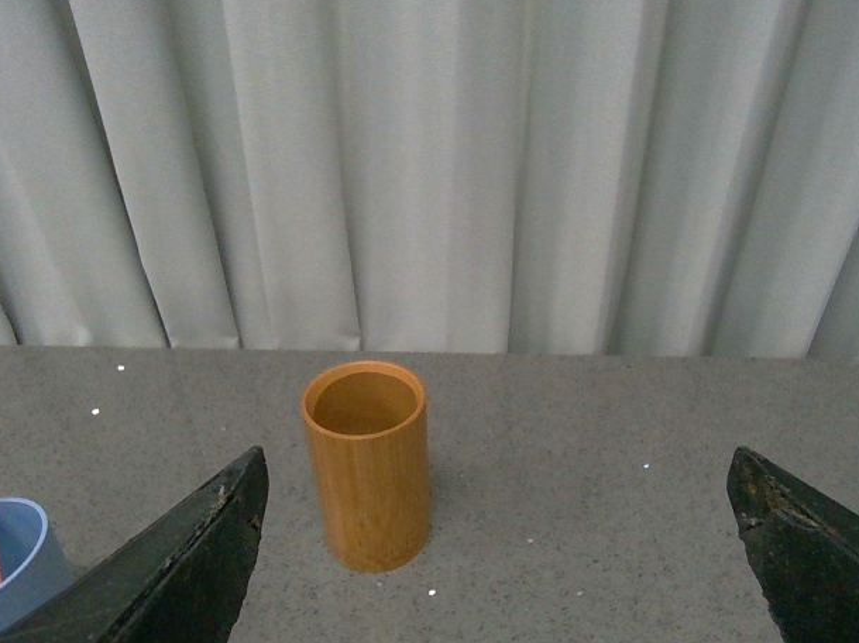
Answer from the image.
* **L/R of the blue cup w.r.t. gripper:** Left.
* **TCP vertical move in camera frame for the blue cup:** Down.
